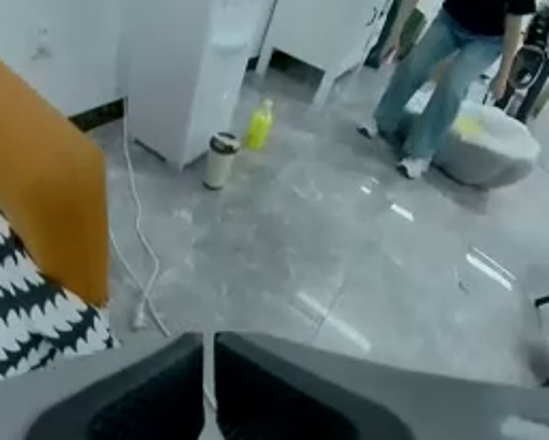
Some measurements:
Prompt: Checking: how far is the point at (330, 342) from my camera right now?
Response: I'd say 0.763 m.

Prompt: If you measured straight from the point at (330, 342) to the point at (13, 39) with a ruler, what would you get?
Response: roughly 1.048 m

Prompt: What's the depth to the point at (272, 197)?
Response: Roughly 1.057 m from the viewpoint.

